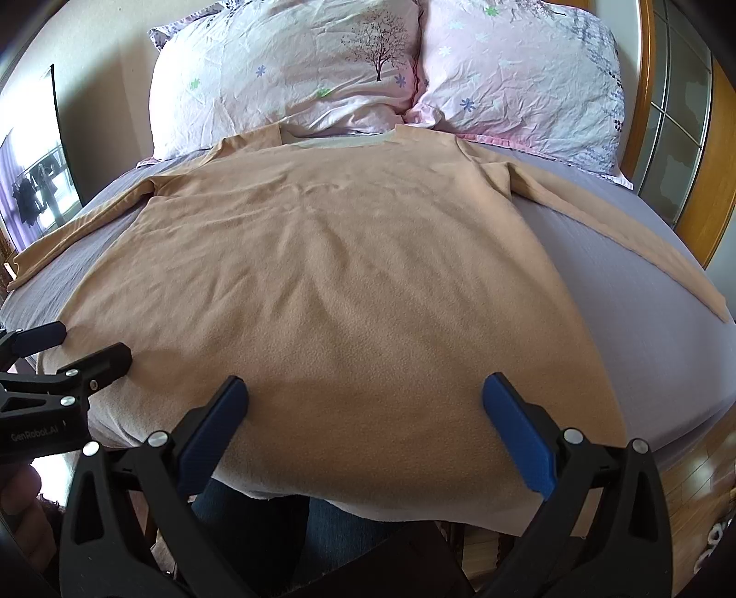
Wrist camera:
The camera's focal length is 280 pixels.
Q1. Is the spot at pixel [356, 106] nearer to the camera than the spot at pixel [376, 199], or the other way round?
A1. spot at pixel [376, 199]

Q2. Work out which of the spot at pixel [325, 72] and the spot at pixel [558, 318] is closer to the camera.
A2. spot at pixel [558, 318]

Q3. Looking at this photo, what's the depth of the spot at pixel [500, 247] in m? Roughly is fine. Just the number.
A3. 0.20

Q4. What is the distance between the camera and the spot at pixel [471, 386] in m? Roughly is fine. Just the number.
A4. 0.12

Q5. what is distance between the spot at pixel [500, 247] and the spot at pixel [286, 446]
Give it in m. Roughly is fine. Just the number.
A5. 0.20

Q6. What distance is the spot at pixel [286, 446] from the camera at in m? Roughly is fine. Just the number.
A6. 0.10

